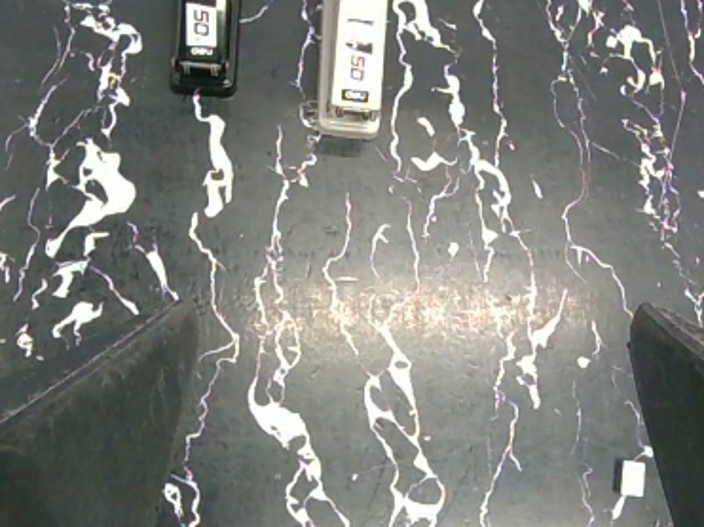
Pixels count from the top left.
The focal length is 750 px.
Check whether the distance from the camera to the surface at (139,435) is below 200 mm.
Yes
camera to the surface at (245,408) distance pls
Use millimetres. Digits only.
356
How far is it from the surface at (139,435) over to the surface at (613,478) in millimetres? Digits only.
314
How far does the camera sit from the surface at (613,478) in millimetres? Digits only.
374
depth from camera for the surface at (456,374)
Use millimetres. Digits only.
373
